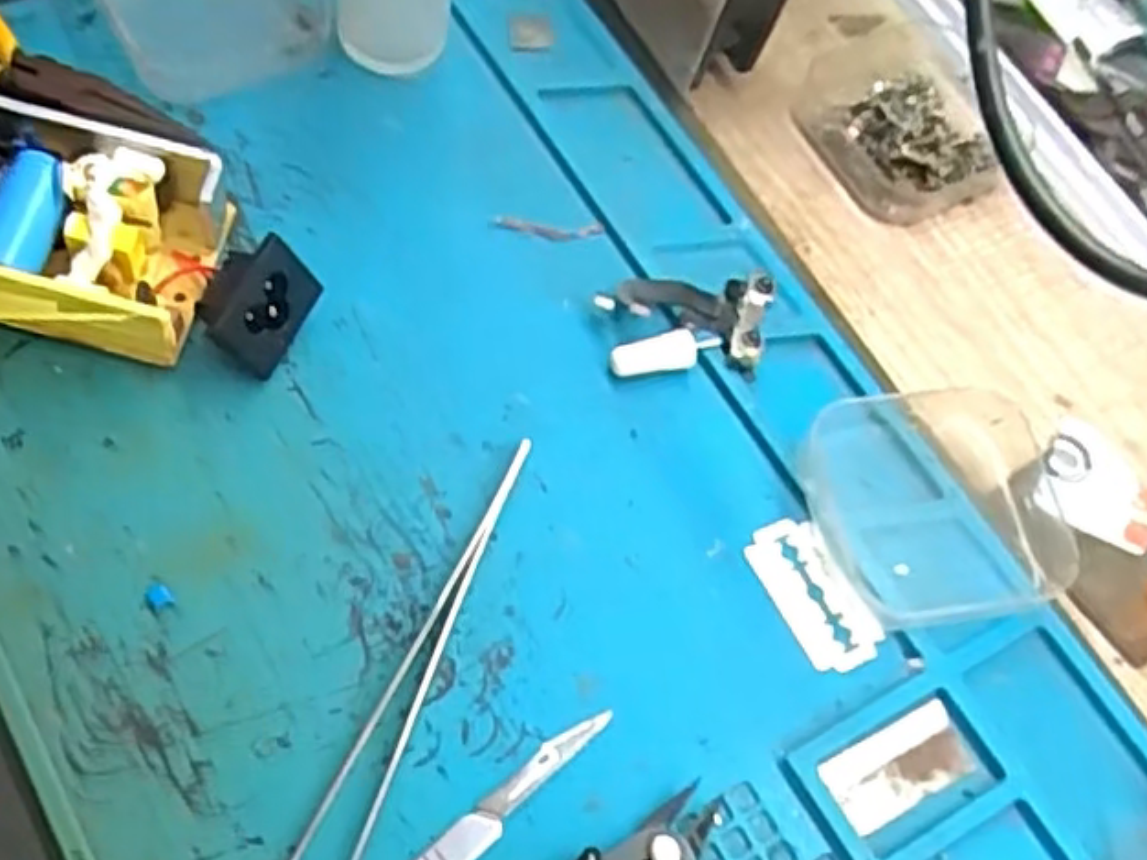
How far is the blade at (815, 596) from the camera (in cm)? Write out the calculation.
Edges: (770, 523), (861, 666)
True size ≈ 4.5 cm
Size in the image = sqrt((861 - 770)^2 + (666 - 523)^2) = 169 px
Focal length ≈ 1100 px
Depth = focal length * true size / size in the image = 1100 * 4.5 / 169 = 29.3 cm
